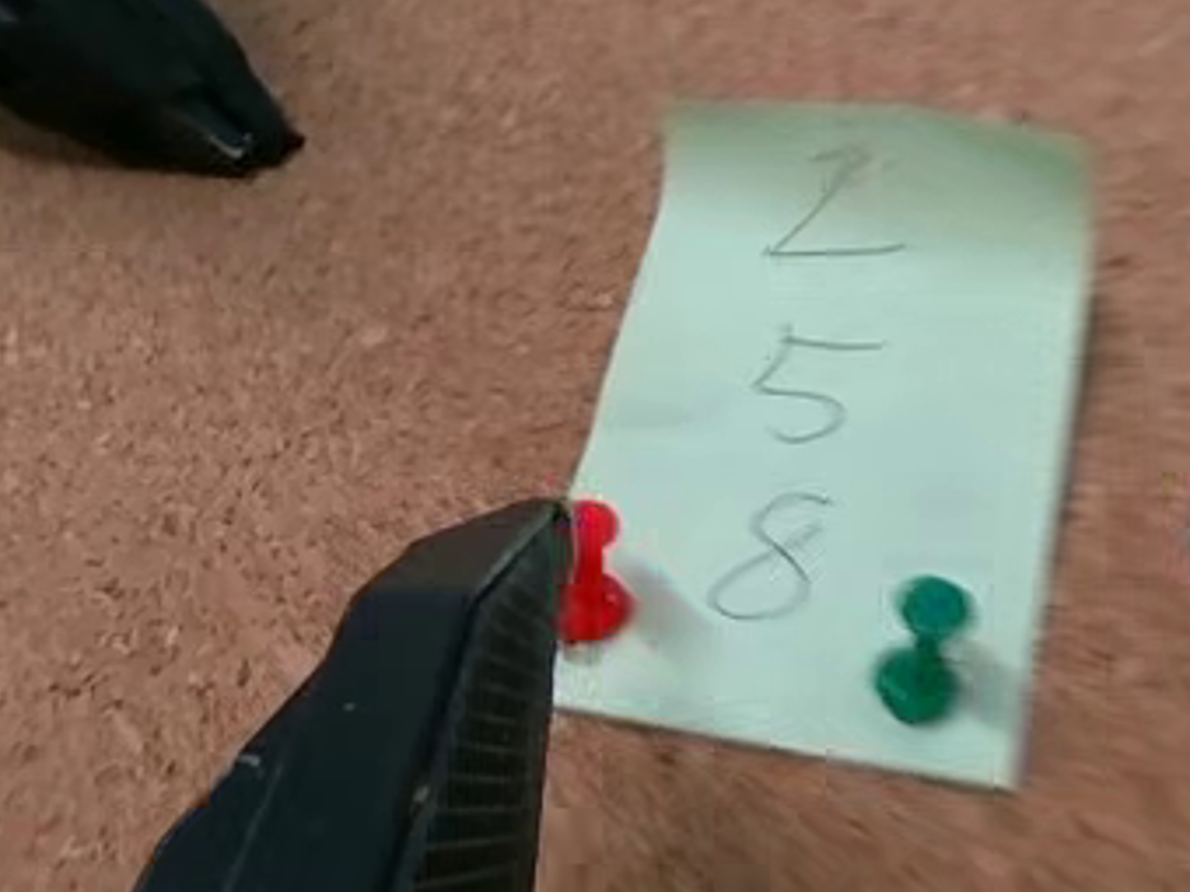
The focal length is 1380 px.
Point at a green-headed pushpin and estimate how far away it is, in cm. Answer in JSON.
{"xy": [922, 645], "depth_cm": 12.4}
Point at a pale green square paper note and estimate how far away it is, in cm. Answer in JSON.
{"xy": [855, 411], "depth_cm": 15.0}
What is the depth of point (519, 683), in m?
0.09
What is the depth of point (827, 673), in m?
0.13
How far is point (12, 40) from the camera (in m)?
0.18
